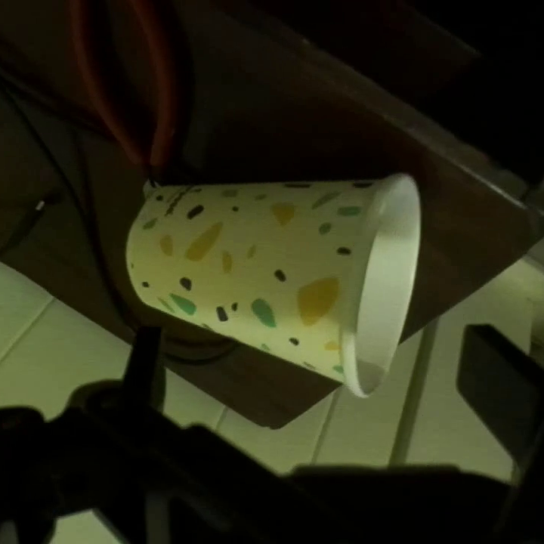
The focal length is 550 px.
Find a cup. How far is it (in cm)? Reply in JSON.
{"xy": [255, 272], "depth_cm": 21.6}
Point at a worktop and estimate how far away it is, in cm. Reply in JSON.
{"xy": [269, 393], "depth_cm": 39.2}
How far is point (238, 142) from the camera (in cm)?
26.1
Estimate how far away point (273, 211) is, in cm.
22.0
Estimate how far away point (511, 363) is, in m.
0.134
